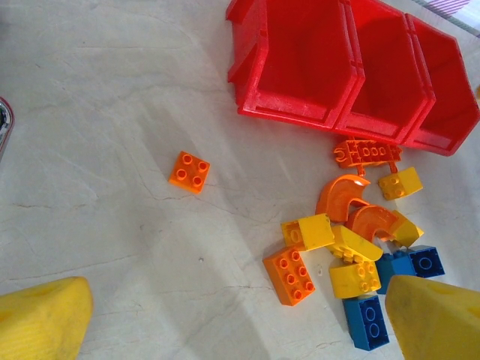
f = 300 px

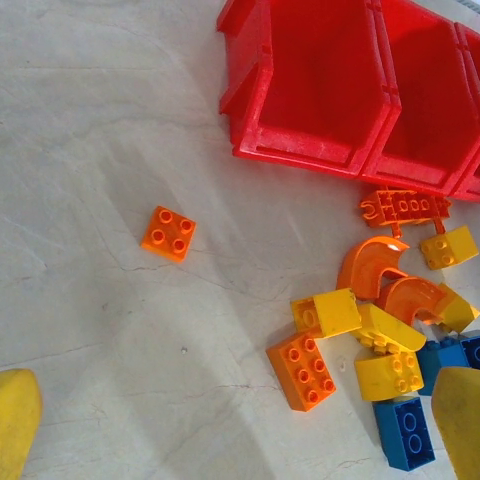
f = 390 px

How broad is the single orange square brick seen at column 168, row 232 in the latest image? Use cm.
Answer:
3.1 centimetres
